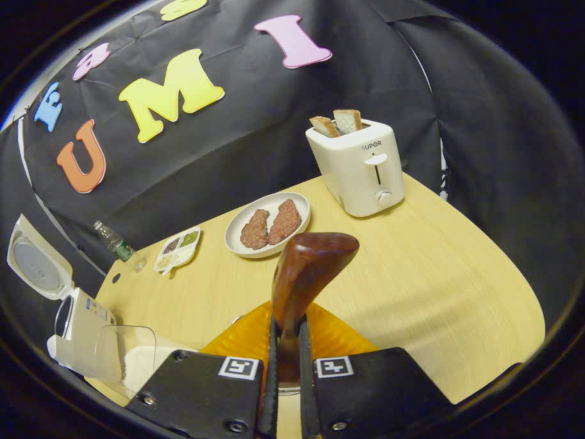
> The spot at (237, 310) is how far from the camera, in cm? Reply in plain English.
Roughly 29.6 cm.
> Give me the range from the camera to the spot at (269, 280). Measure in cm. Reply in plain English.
It's 33.0 cm away.
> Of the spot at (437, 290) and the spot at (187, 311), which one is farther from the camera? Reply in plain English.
The spot at (187, 311) is deeper.
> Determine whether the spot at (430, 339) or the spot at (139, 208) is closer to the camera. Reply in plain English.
The spot at (430, 339).
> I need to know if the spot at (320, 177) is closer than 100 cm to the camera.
Yes
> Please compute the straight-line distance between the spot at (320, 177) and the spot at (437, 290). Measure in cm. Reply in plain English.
Estimated: 44.6 cm.
